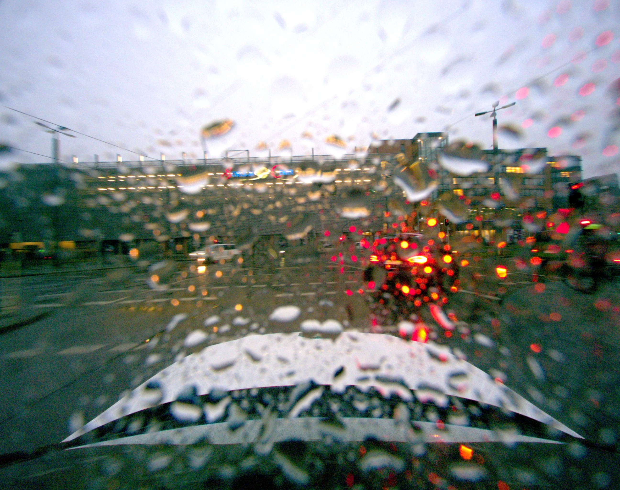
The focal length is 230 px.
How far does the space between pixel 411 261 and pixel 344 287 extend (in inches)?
100

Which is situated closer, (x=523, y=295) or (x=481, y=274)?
(x=523, y=295)

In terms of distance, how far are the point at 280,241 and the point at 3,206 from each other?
7099 cm

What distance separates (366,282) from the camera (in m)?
6.90

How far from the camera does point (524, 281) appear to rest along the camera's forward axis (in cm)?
825

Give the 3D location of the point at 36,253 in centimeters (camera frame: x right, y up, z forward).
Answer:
(-7160, -242, 5978)

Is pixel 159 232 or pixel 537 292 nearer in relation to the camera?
pixel 537 292

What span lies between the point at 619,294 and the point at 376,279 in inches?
231

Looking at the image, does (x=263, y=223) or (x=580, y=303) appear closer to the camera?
(x=580, y=303)

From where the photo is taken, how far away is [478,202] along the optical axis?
62786 millimetres

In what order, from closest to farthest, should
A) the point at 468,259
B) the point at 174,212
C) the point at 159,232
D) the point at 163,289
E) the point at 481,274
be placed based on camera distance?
the point at 163,289 → the point at 481,274 → the point at 468,259 → the point at 159,232 → the point at 174,212

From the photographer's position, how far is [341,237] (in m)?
59.1

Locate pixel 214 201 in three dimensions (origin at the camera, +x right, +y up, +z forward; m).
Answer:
(-24.36, 10.21, 56.59)

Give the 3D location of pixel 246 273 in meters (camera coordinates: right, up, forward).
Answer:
(-3.61, -1.54, 12.28)

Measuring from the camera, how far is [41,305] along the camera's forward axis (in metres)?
6.11

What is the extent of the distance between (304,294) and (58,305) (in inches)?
261

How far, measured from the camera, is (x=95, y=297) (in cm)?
669

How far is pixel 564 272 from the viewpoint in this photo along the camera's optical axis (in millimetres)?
6897

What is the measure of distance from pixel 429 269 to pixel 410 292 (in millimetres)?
844

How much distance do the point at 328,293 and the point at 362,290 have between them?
42.1 inches

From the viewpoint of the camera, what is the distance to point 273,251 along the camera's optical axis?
56.8 metres

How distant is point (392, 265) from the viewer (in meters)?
6.65

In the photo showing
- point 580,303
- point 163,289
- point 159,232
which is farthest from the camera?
point 159,232
